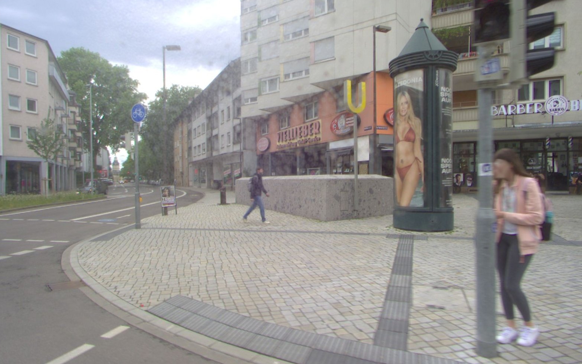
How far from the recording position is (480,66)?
3202 millimetres

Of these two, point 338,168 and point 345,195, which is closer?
point 345,195

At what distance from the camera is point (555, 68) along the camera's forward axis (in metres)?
3.15

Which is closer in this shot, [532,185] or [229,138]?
[532,185]

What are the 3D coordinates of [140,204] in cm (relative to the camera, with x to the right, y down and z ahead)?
(-957, 135, 2257)

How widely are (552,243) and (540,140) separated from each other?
21746 millimetres

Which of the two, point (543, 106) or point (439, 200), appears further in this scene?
point (543, 106)

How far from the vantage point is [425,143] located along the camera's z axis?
9492mm

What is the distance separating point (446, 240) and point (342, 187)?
425 centimetres

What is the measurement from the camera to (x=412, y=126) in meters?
9.64

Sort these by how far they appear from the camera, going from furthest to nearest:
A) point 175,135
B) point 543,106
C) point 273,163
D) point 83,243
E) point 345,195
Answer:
point 175,135, point 273,163, point 543,106, point 345,195, point 83,243

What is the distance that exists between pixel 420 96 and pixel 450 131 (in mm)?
1202

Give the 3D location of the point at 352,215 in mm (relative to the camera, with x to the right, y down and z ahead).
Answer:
(2045, 1081, 12315)

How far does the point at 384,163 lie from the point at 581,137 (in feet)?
34.5

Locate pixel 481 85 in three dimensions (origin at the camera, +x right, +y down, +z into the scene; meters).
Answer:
(1.60, -0.78, 3.19)

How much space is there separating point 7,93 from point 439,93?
39462 mm

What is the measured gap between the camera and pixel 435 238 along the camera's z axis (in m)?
8.68

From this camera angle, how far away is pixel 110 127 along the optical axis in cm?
7230

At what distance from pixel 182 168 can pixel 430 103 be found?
62.3 metres

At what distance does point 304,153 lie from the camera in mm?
29001

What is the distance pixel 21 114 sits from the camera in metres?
34.5

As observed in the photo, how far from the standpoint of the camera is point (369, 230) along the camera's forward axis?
396 inches

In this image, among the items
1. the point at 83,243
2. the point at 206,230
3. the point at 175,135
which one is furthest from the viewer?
the point at 175,135
